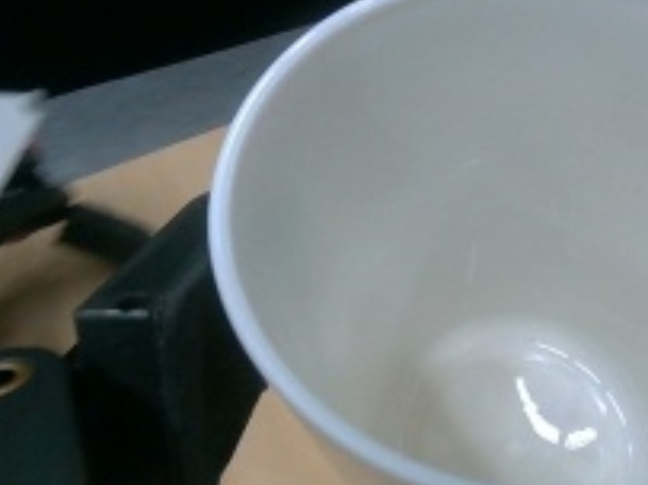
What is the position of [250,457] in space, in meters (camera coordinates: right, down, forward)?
(-0.027, 0.083, 0.286)

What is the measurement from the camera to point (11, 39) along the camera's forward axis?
1.017 meters

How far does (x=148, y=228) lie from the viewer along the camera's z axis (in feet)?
1.236

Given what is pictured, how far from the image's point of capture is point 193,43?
3.686ft

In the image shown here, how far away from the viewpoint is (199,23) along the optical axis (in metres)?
1.110

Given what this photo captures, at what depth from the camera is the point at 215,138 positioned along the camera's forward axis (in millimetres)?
420

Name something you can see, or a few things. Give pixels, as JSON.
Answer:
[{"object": "white paper cup", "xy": [566, 224]}]

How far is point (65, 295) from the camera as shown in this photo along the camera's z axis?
0.353 metres

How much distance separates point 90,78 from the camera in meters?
1.091

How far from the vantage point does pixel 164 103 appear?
3.461 ft
